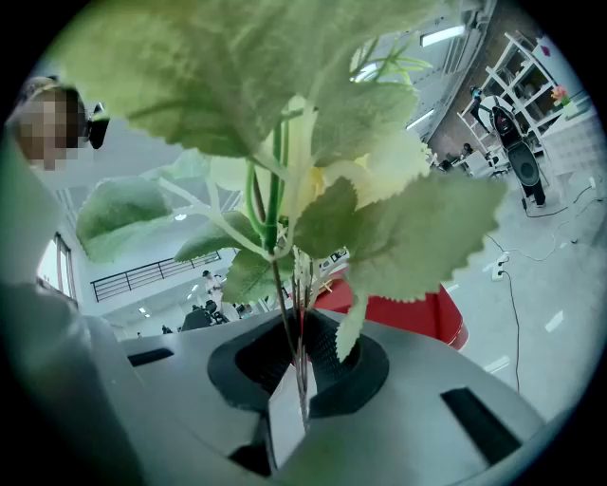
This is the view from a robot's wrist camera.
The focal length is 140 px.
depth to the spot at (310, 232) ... 91 mm.
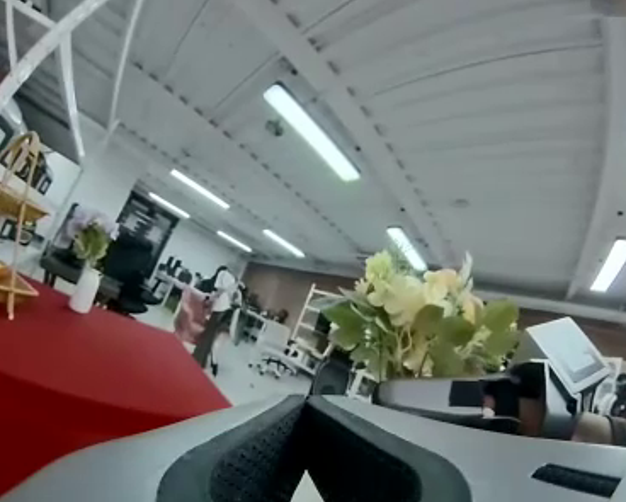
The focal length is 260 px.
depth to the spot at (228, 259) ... 5437 mm.
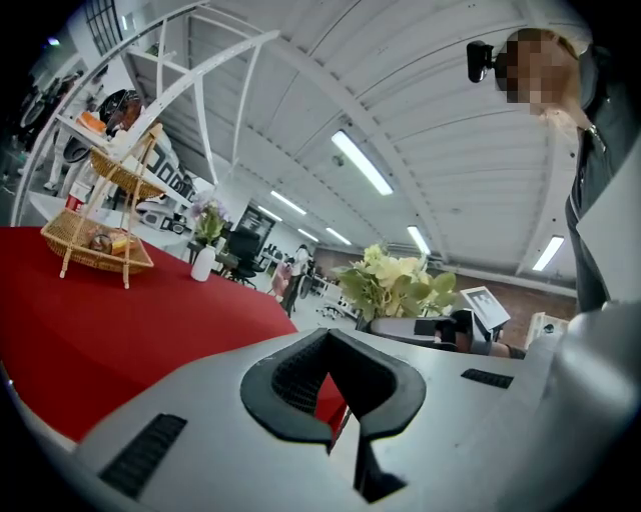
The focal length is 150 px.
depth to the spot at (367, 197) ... 3184 mm.
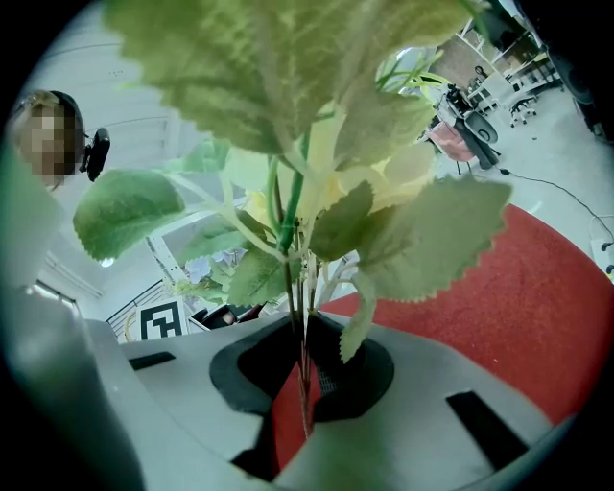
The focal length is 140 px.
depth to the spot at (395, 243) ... 72 mm.
